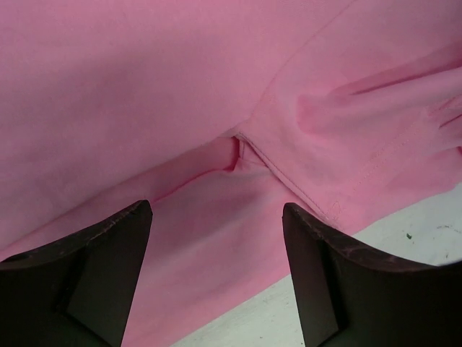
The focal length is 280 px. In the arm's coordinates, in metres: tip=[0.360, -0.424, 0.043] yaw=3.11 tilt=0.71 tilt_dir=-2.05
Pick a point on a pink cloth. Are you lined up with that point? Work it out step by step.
Pink cloth: pixel (128, 97)
Where the gripper would land, going straight down: (205, 197)
Gap right in the picture: about -0.039 m
Gap up in the picture: about 0.056 m
Picture right, in the arm's axes = (cos(yaw), sin(yaw)) = (cos(3.11), sin(3.11)) = (-1.000, 0.032)
Picture up, in the arm's axes = (-sin(yaw), cos(yaw)) = (-0.032, -1.000)
Move = gap right * picture right + gap up * picture up = -0.039 * (-1.000, 0.032) + 0.056 * (-0.032, -1.000) = (0.037, -0.057) m
New position = tip + move = (0.360, -0.424) + (0.037, -0.057) = (0.397, -0.481) m
Distance to move = sqrt(0.037^2 + (-0.057)^2) = 0.068 m
Lined up (within 0.02 m)? 0.068 >= 0.02, so no
